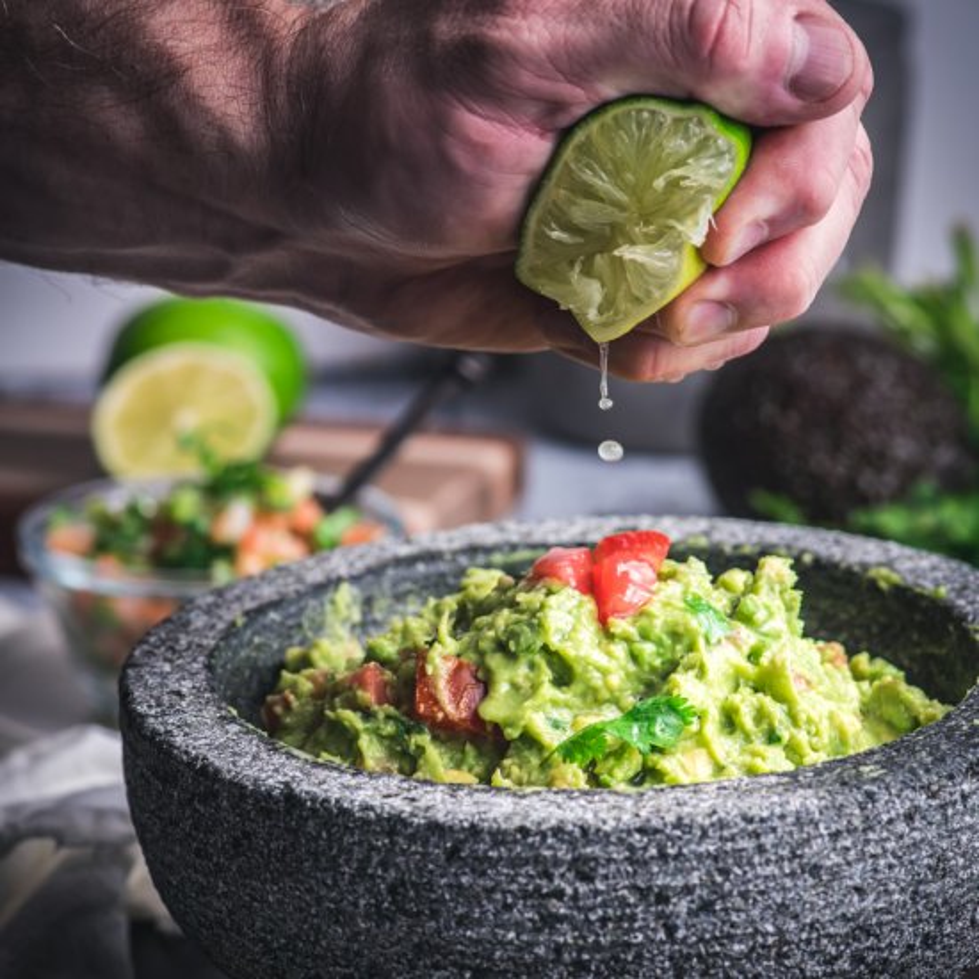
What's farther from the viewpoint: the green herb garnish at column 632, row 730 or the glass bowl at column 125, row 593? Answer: The glass bowl
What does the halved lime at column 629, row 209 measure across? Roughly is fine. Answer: Approx. 4 centimetres
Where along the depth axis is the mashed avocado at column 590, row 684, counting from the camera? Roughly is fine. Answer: Approx. 50 centimetres
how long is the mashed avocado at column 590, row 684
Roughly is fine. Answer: Approx. 14 centimetres
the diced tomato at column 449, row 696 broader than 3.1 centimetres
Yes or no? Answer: No
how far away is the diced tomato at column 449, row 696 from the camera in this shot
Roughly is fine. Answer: Approx. 51 centimetres
